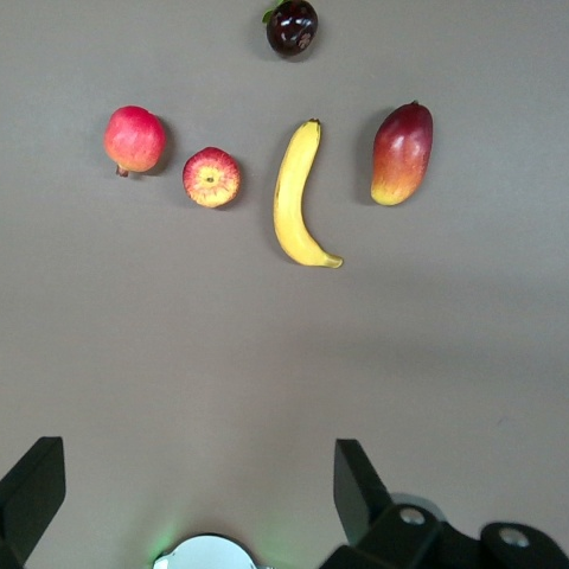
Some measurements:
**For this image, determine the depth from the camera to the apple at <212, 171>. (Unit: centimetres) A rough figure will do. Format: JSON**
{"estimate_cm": 56}

